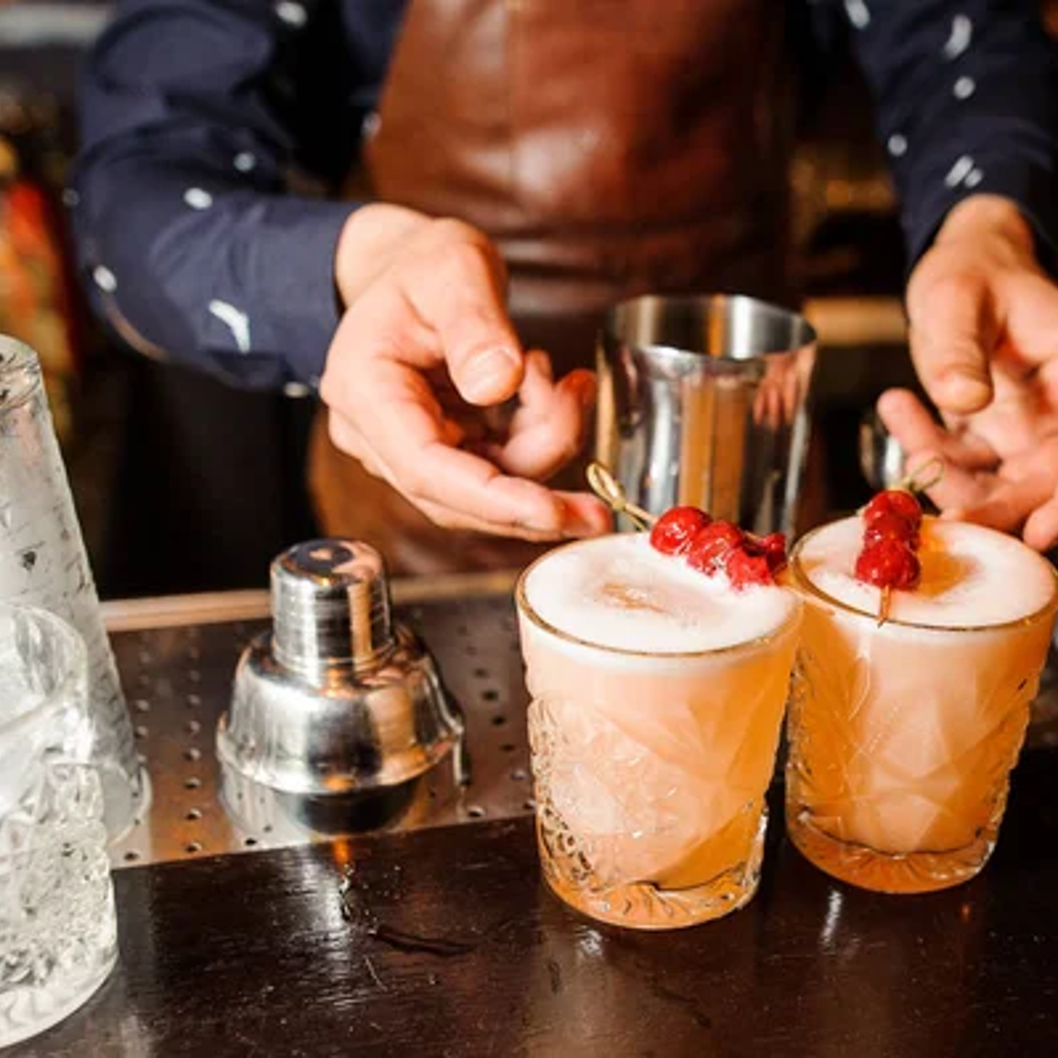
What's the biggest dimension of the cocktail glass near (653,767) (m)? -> 0.117 m.
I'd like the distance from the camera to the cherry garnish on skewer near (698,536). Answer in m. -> 0.637 m.
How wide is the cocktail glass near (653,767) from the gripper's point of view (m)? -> 0.071 m.
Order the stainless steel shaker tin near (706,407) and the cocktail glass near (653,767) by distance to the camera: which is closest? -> The cocktail glass.
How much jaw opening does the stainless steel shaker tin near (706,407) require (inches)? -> 3.5 in.
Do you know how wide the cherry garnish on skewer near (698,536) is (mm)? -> 16 mm.
